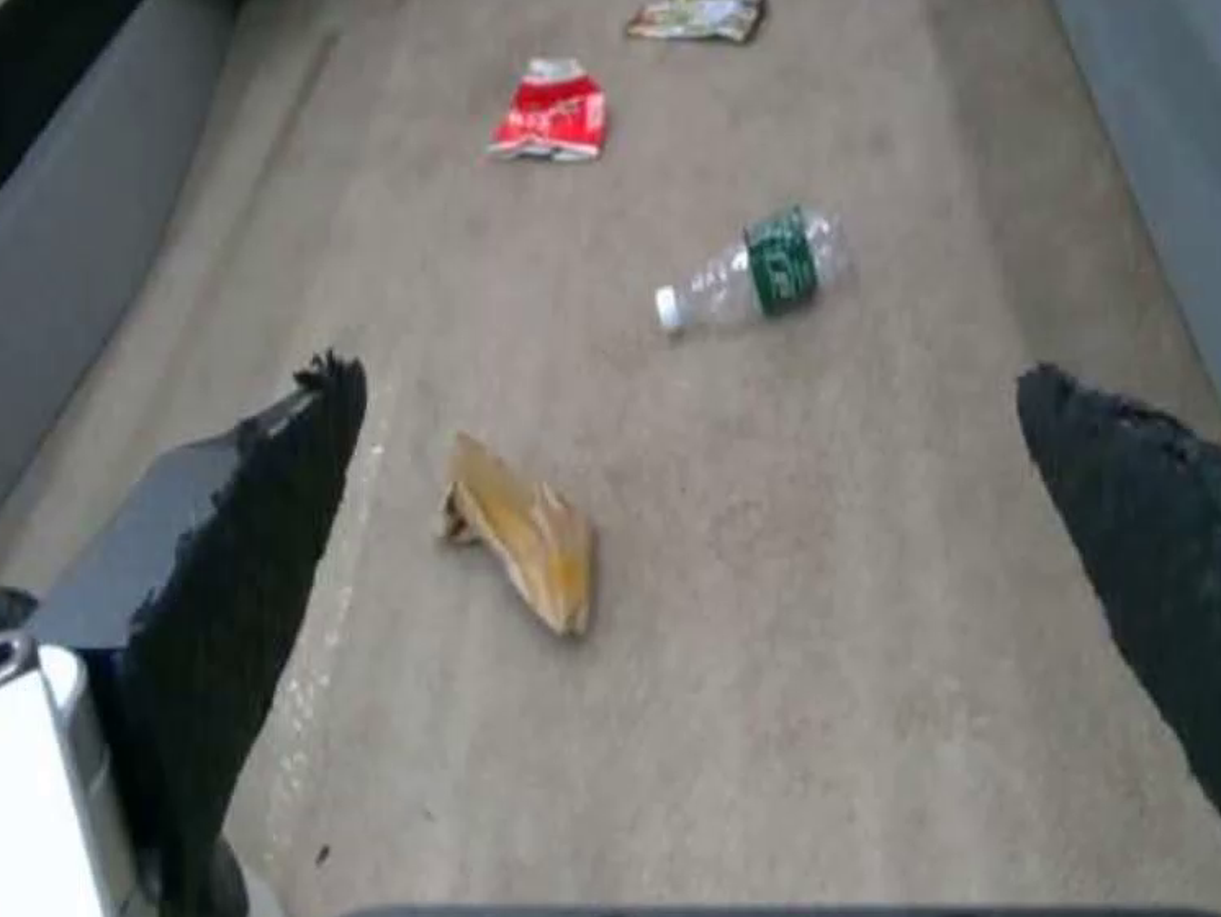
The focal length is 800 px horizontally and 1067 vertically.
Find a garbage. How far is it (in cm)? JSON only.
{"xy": [542, 539], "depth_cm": 62.4}
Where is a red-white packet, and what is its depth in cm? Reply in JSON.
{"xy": [554, 121], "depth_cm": 100.2}
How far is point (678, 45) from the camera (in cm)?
104.8
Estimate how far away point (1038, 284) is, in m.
0.666
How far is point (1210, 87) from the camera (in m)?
0.484
